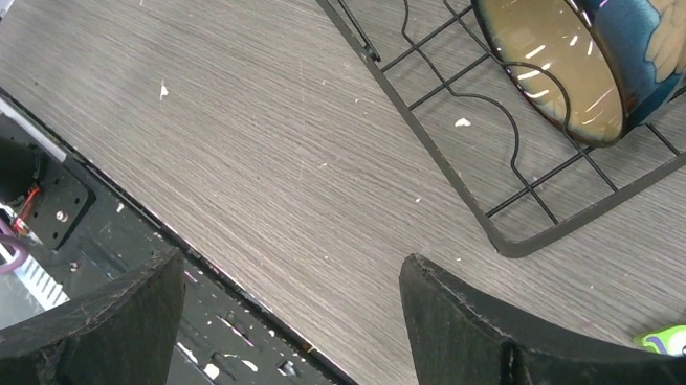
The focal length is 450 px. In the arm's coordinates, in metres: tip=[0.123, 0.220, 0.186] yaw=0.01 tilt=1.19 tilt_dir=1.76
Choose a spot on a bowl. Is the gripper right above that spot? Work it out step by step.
Bowl: at (591, 15)
Going straight down, the gripper lands at: (399, 301)
Gap right in the image ≈ 0.109 m
Gap up in the image ≈ 0.102 m
Image right, in the arm's axes = (cos(yaw), sin(yaw)) = (cos(0.01), sin(0.01)) = (1.000, 0.010)
Image up, in the arm's axes = (-sin(yaw), cos(yaw)) = (-0.010, 1.000)
Move = gap right · image right + gap up · image up = 0.109 · (1.000, 0.010) + 0.102 · (-0.010, 1.000) = (0.108, 0.103) m
New position = tip + move = (0.123, 0.220) + (0.108, 0.103) = (0.231, 0.323) m
Length of the move = √(0.108² + 0.103²) = 0.149 m
Lined up (within 0.02 m)? 0.149 ≥ 0.02, so no
